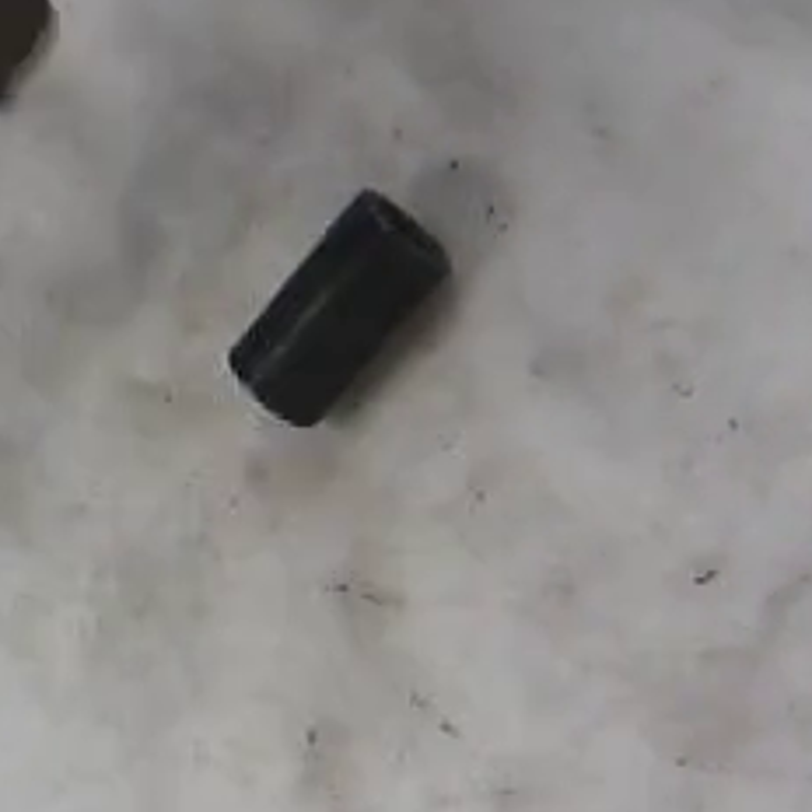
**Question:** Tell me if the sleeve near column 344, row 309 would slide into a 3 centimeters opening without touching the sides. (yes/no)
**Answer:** Yes

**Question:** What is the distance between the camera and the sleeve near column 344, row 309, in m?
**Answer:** 0.258 meters

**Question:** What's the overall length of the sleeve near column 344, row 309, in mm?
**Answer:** 36 millimeters

